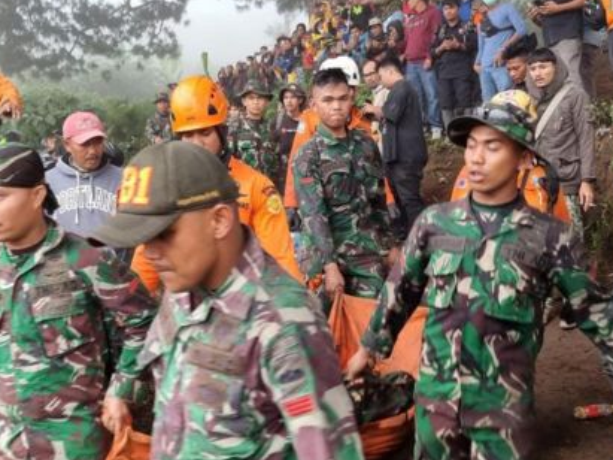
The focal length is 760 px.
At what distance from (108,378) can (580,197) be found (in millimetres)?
3903

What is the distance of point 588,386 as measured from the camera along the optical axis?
17.5 feet

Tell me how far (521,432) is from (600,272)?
4569 millimetres

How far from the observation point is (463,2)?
36.0ft

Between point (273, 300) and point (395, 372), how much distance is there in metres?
2.34

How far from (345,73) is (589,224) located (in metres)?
3.38

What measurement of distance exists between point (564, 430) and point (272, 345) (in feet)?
11.6

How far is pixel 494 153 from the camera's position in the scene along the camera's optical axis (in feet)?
9.82

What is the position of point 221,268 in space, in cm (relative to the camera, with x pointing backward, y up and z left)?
(-197, -10, 22)

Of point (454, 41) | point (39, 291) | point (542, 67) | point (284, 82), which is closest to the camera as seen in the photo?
point (39, 291)

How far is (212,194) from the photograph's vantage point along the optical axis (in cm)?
191

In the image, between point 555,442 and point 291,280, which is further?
point 555,442

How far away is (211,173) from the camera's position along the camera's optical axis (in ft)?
6.31

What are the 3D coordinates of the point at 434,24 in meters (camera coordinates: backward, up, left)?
(-10.85, 2.89, -1.81)

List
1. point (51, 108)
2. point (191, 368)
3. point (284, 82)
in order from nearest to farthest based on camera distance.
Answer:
point (191, 368)
point (284, 82)
point (51, 108)

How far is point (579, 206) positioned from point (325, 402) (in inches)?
205

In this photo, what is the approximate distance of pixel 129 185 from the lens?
1.93 meters

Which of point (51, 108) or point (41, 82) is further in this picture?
point (41, 82)

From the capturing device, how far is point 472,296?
298 centimetres

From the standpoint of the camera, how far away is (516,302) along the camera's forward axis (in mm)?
2944

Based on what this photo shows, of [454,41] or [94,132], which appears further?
[454,41]

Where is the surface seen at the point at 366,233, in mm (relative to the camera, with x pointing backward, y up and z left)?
(-5084, -26, -397)

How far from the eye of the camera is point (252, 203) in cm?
416
